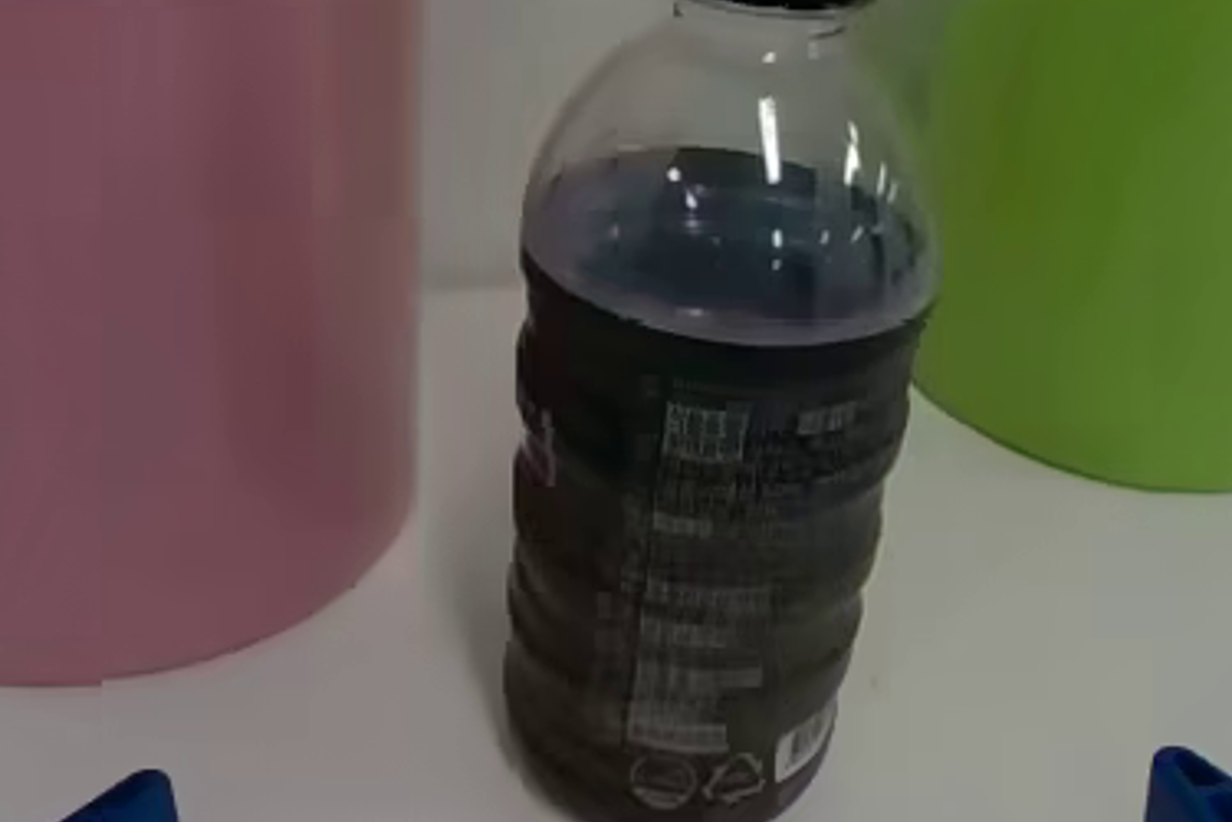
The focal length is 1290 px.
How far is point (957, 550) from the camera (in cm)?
34.7
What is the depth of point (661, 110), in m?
0.19
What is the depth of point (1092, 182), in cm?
33.6
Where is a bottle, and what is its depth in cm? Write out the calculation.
Position in the image: (727, 271)
Edges: (526, 317), (917, 332)
Size in the image = √((917 - 526)² + (332 - 317)²) = 391 px
Actual size ≈ 6.2 cm
Depth = focal length × actual size / size in the image = 1290 × 6.2 / 391 = 20.5 cm
